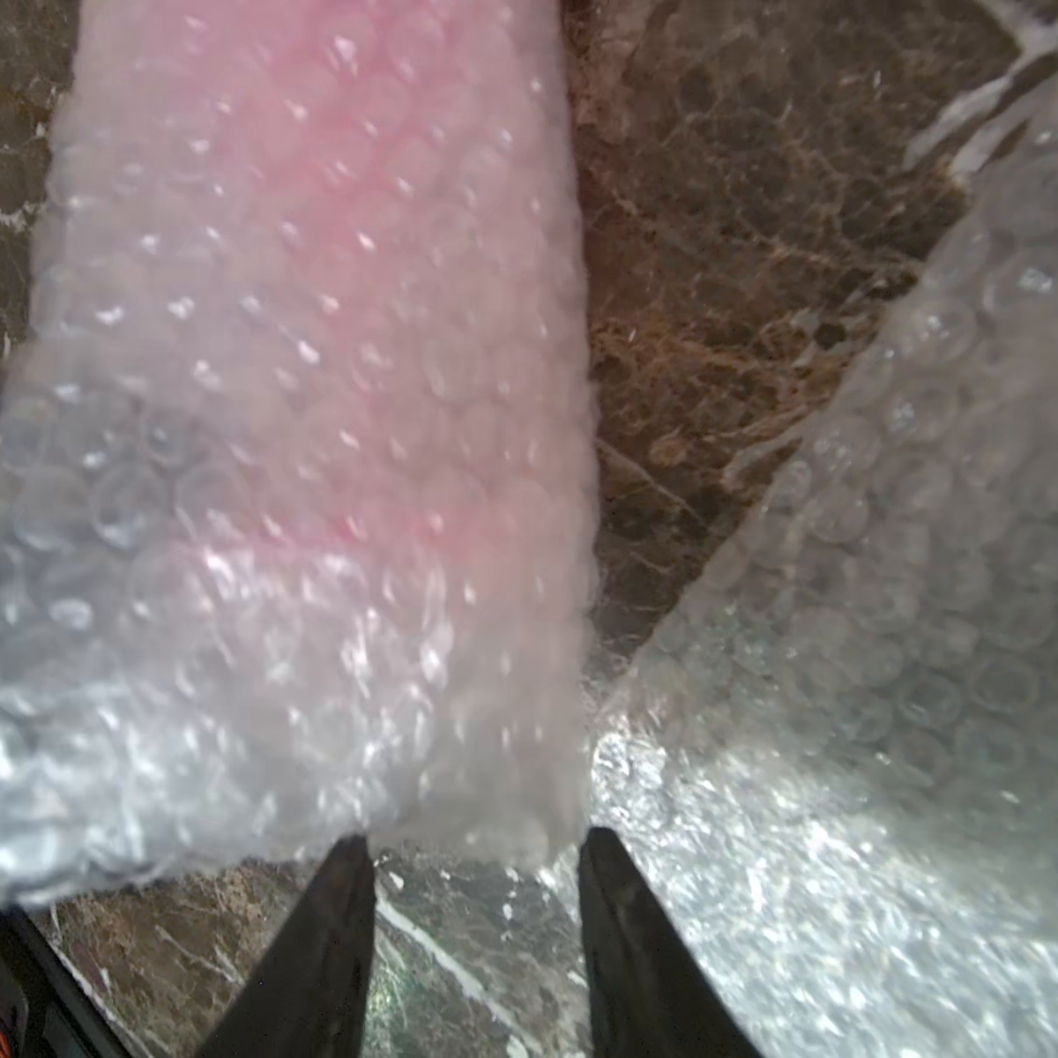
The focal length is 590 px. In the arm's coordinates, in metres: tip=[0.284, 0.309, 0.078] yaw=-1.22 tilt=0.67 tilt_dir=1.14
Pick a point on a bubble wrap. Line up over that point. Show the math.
Bubble wrap: at (963, 740)
Spot straight below the gripper: (602, 736)
Error right in the picture ≈ 0.070 m
Error up in the picture ≈ 0.015 m
Picture right, in the arm's axes = (cos(yaw), sin(yaw)) = (cos(-1.22), sin(-1.22)) = (0.344, -0.939)
Picture up, in the arm's axes = (-sin(yaw), cos(yaw)) = (0.939, 0.344)
Move = error right × picture right + error up × picture up = 0.070 × (0.344, -0.939) + 0.015 × (0.939, 0.344) = (0.038, -0.061) m
Goal = tip + move = (0.284, 0.309) + (0.038, -0.061) = (0.322, 0.248) m
Distance to move = √(0.038² + (-0.061)²) = 0.072 m
Lined up before moving (within 0.02 m)? 0.072 ≥ 0.02, so no
